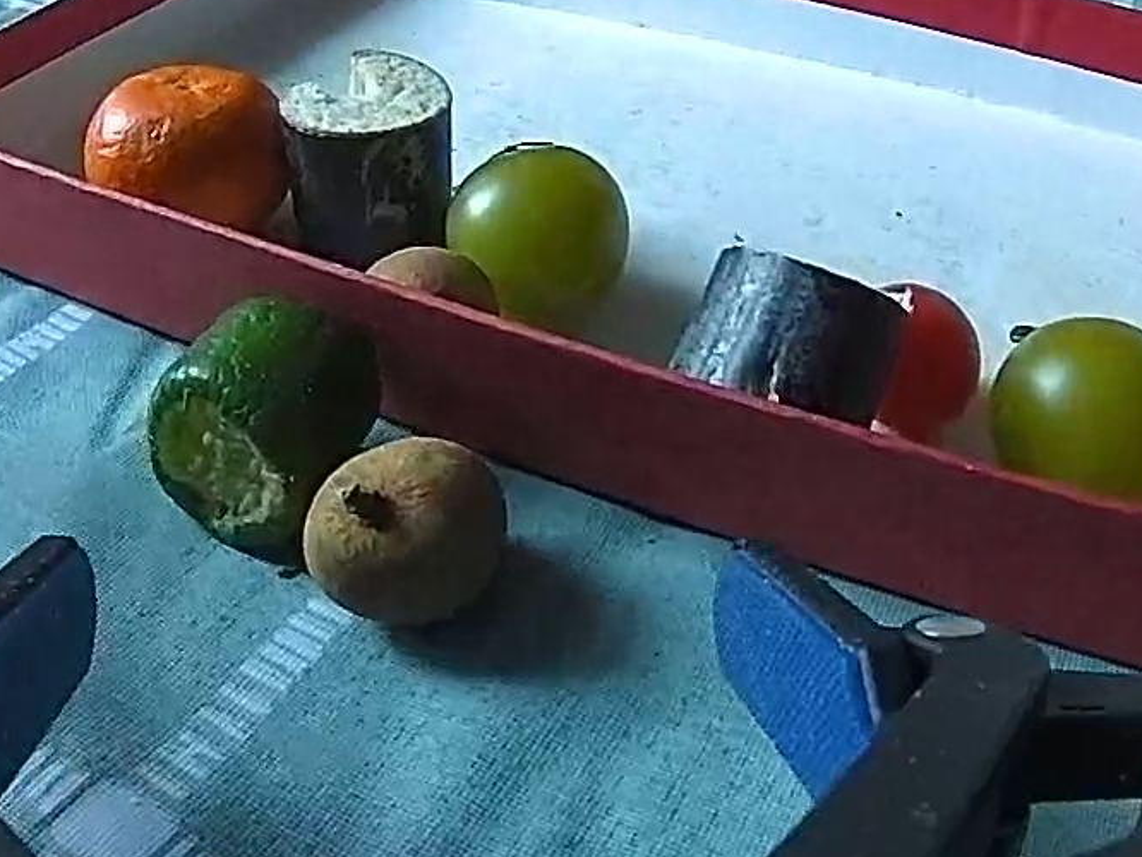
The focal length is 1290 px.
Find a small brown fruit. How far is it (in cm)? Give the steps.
Pixel: (403, 530)
Endpoints: (369, 618), (445, 441)
Apparent size = sqrt((445 - 369)^2 + (618 - 441)^2) = 193 px
Physical size: about 2.7 cm
Depth = focal length * physical size / apparent size = 1290 * 2.7 / 193 = 18.0 cm
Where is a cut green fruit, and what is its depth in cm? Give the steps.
Pixel: (270, 398)
Endpoints: (197, 522), (319, 311)
Apparent size = sqrt((319 - 197)^2 + (522 - 311)^2) = 244 px
Physical size: about 4.0 cm
Depth = focal length * physical size / apparent size = 1290 * 4.0 / 244 = 21.1 cm
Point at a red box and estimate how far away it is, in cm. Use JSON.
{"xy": [1033, 127], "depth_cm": 30.3}
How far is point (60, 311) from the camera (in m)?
0.26
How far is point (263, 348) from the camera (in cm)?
20.0
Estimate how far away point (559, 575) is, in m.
0.19
